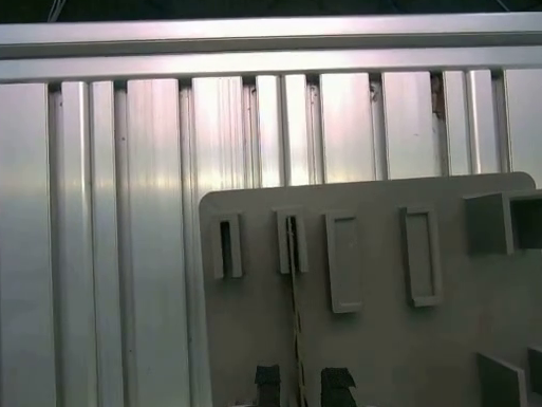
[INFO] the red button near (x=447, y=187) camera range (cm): not visible
[INFO] distance from the spot at pixel (x=174, y=359) to the spot at pixel (x=153, y=84) (cm): 17
[INFO] grey fixture plate position in the image: (x=411, y=353)
[INFO] depth reading for the spot at pixel (x=135, y=378) (cm): 25
